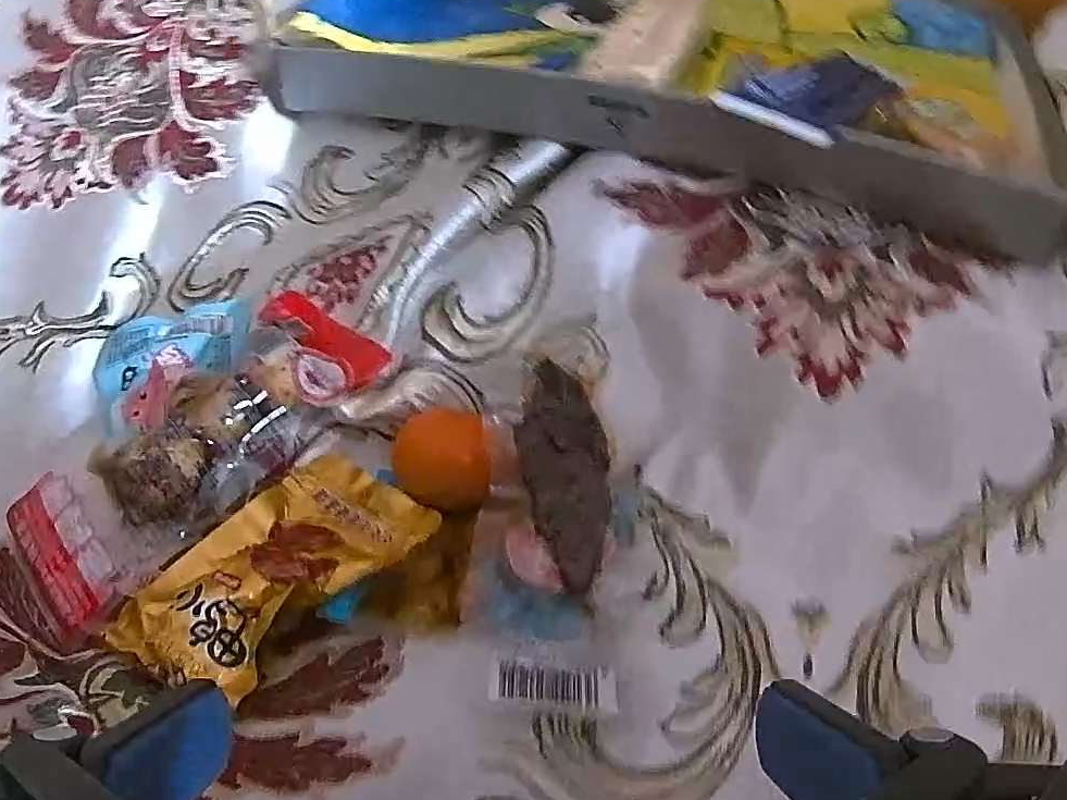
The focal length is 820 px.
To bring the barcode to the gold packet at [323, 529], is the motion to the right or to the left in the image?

Left

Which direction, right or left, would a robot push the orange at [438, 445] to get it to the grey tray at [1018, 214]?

Right

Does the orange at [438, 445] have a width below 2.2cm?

No

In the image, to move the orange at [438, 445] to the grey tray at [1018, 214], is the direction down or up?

Up

